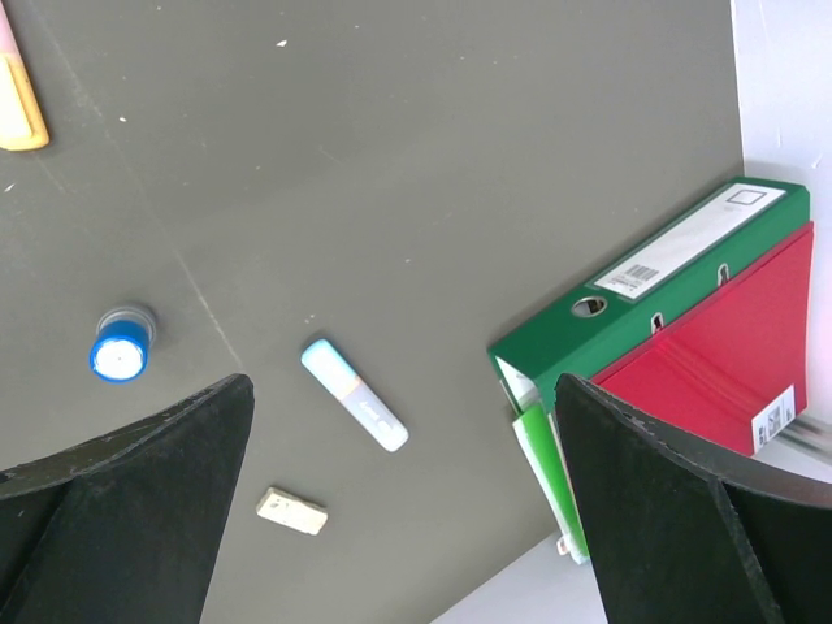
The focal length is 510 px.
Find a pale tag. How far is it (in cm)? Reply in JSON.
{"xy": [291, 511], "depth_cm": 39.9}
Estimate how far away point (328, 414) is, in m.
0.400
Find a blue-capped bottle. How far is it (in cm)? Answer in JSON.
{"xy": [121, 351], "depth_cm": 27.0}
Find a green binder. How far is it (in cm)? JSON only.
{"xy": [650, 312], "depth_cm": 41.2}
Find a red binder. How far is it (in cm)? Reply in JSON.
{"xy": [728, 376], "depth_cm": 49.0}
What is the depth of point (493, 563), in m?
0.520
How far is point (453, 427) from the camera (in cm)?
45.3
